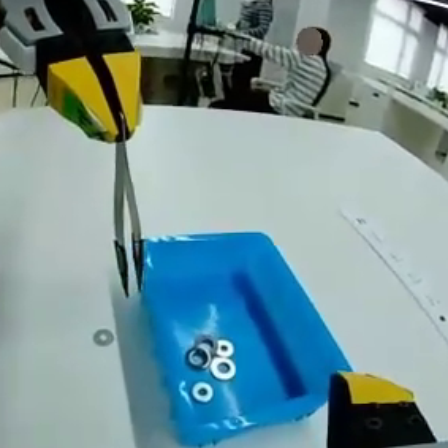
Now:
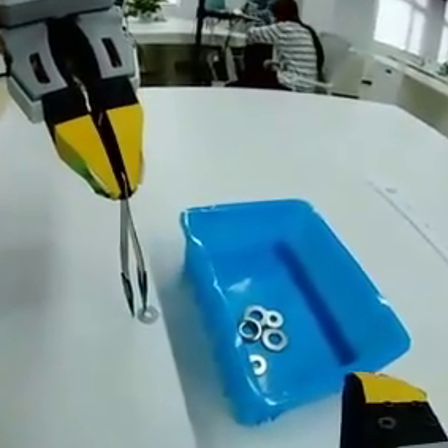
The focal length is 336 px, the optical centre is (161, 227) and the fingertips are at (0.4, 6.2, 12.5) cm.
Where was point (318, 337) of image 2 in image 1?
[269, 367]
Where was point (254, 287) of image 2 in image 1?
[206, 316]
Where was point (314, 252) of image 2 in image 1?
[269, 284]
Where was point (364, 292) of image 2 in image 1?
[314, 326]
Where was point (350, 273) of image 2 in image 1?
[302, 306]
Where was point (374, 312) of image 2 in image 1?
[322, 347]
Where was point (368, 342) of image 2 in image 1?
[315, 375]
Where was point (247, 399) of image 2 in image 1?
[192, 424]
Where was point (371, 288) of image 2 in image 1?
[320, 323]
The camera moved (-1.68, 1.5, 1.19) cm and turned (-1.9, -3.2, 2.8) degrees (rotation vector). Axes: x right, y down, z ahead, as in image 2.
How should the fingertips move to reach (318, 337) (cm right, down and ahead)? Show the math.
Match in image 1: (269, 367)
Lens distortion: too large to triangulate
Depth by eye ≈ 22.9 cm
Right of the camera ≈ 12.2 cm
Down from the camera ≈ 8.5 cm
Offset = (right, down, depth) - fingertips = (12.2, 8.5, 22.9) - (0.4, 6.2, 12.5) = (11.8, 2.3, 10.4) cm
Between the fingers? no
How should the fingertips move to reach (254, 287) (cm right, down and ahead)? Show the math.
Match in image 1: (206, 316)
Lens distortion: too large to triangulate
Depth by eye ≈ 27.0 cm
Right of the camera ≈ 7.7 cm
Down from the camera ≈ 5.0 cm
Offset = (right, down, depth) - fingertips = (7.7, 5.0, 27.0) - (0.4, 6.2, 12.5) = (7.3, -1.2, 14.5) cm
Between the fingers? no
